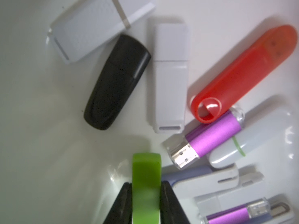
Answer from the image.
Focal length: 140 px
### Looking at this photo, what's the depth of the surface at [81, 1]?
6.9 centimeters.

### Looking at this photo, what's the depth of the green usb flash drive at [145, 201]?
8.7 centimeters.

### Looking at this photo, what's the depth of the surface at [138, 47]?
6.9 centimeters.

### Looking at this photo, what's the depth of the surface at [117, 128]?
9.2 centimeters.

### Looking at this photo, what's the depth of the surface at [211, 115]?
8.5 centimeters.

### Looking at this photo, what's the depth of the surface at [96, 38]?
6.9 centimeters.

